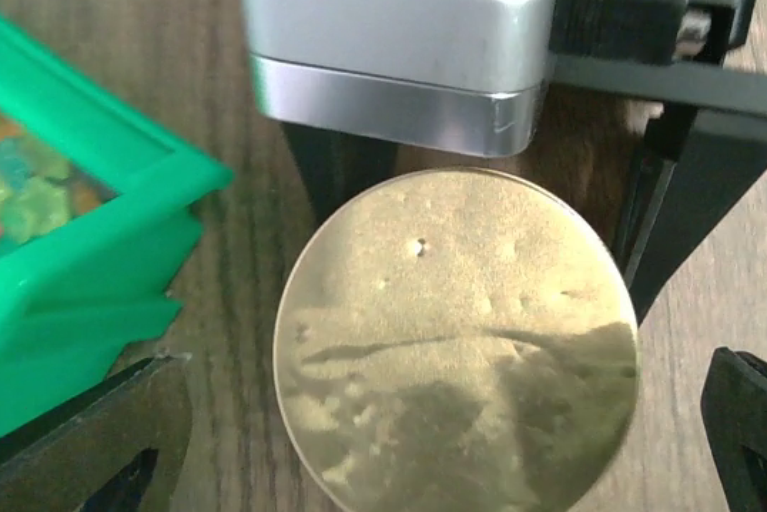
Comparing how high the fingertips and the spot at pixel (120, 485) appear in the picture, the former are higher.
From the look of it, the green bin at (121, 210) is 14.9 cm from the camera.
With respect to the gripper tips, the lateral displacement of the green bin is 8.7 cm to the left.
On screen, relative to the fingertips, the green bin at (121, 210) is higher.
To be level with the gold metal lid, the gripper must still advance 2.4 cm.
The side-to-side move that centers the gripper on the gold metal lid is 0.2 cm to the right.
